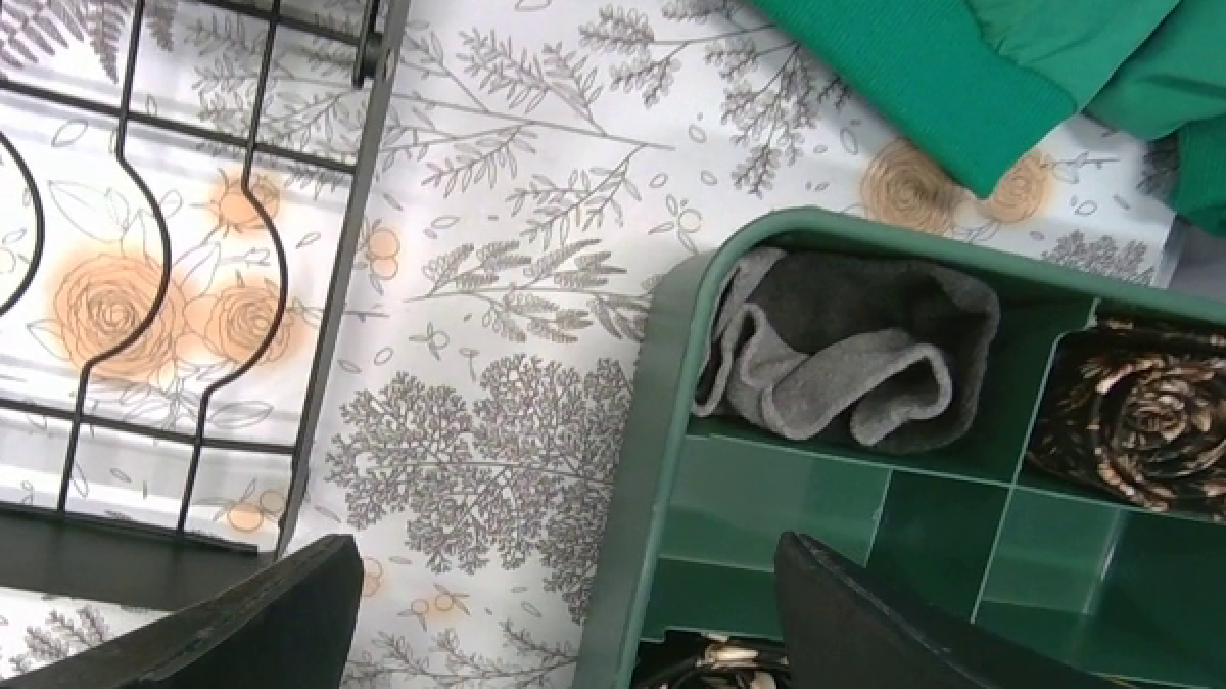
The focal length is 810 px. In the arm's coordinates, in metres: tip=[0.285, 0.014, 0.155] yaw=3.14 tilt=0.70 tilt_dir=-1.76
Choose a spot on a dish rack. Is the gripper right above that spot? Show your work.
Dish rack: pixel (48, 546)
Spot straight below the gripper: (509, 429)
Error right in the picture ≈ -0.140 m
Error up in the picture ≈ -0.026 m
Picture right, in the arm's axes = (cos(yaw), sin(yaw)) = (cos(3.14), sin(3.14)) = (-1.000, 0.002)
Picture up, in the arm's axes = (-sin(yaw), cos(yaw)) = (-0.002, -1.000)
Move = error right × picture right + error up × picture up = -0.140 × (-1.000, 0.002) + (-0.026) × (-0.002, -1.000) = (0.140, 0.026) m
New position = tip + move = (0.285, 0.014) + (0.140, 0.026) = (0.425, 0.040) m
Length of the move = √(0.140² + 0.026²) = 0.142 m
Lined up (within 0.02 m)? 0.142 ≥ 0.02, so no
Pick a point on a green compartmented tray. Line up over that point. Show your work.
Green compartmented tray: pixel (1092, 581)
Spot straight below the gripper: (509, 429)
Error right in the picture ≈ 0.246 m
Error up in the picture ≈ -0.072 m
Picture right, in the arm's axes = (cos(yaw), sin(yaw)) = (cos(3.14), sin(3.14)) = (-1.000, 0.002)
Picture up, in the arm's axes = (-sin(yaw), cos(yaw)) = (-0.002, -1.000)
Move = error right × picture right + error up × picture up = 0.246 × (-1.000, 0.002) + (-0.072) × (-0.002, -1.000) = (-0.246, 0.072) m
New position = tip + move = (0.285, 0.014) + (-0.246, 0.072) = (0.039, 0.086) m
Length of the move = √((-0.246)² + 0.072²) = 0.256 m
Lined up before the move (within 0.02 m)? 0.256 ≥ 0.02, so no
